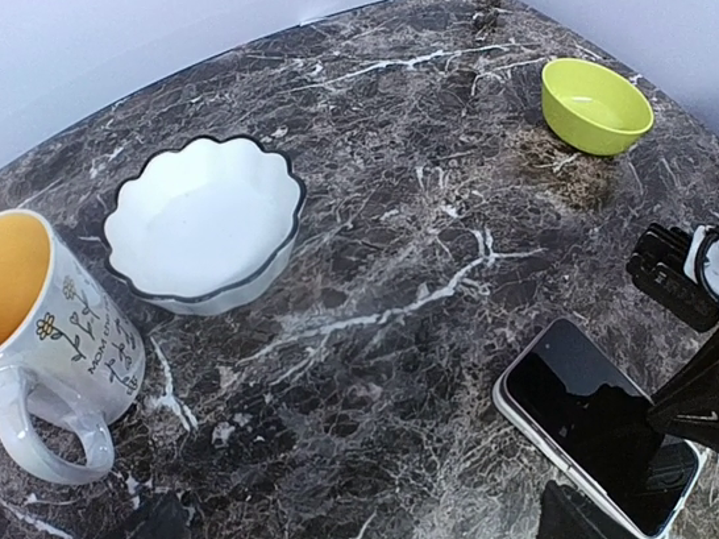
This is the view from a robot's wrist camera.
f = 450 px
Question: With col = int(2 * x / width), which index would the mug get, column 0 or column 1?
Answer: column 0

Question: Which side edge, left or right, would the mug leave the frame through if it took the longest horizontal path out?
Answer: right

